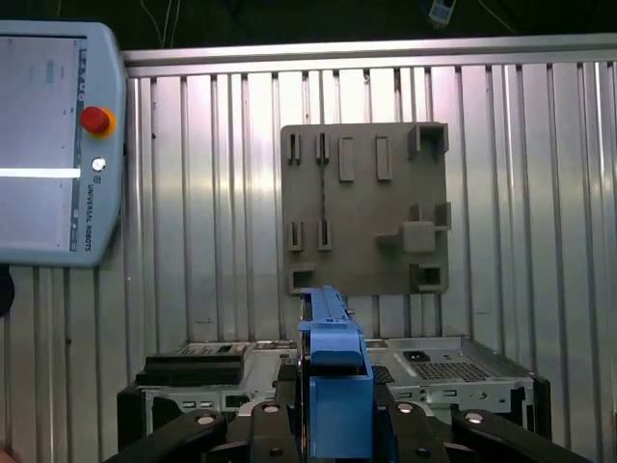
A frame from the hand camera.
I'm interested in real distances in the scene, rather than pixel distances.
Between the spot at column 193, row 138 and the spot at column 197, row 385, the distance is 0.31 meters.
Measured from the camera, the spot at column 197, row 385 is 0.33 meters away.
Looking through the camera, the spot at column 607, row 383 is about 0.48 meters away.
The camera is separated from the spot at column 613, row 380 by 0.48 meters.
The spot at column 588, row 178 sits 0.49 meters from the camera.
